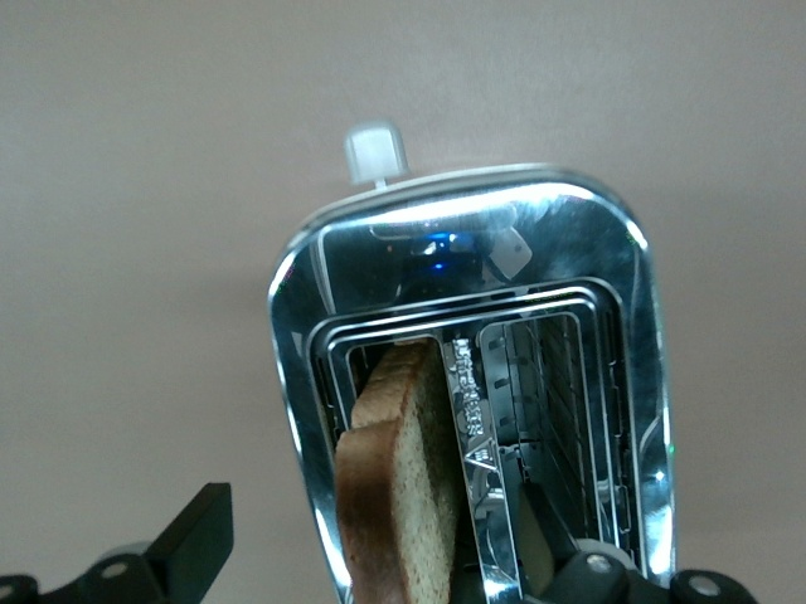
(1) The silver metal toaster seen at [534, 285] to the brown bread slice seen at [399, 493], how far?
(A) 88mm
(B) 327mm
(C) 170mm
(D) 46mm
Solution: (A) 88mm
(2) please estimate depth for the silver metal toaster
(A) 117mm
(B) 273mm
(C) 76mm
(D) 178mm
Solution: (D) 178mm
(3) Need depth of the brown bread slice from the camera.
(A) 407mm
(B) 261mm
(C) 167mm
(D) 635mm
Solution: (C) 167mm
